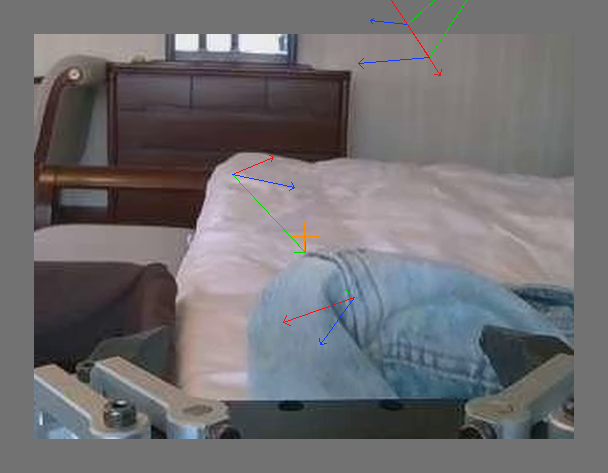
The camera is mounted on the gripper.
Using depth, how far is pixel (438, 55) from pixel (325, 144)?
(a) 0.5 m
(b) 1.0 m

(b) 1.0 m

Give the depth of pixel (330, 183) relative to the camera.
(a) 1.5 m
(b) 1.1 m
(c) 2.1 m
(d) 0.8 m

(a) 1.5 m

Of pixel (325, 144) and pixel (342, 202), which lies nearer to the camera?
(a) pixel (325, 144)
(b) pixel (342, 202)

(b) pixel (342, 202)

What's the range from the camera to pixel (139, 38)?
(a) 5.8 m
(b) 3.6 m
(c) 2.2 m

(b) 3.6 m

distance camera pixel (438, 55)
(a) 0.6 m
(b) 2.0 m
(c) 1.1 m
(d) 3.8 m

(d) 3.8 m

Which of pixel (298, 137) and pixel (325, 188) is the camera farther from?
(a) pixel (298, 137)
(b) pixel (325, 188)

(a) pixel (298, 137)

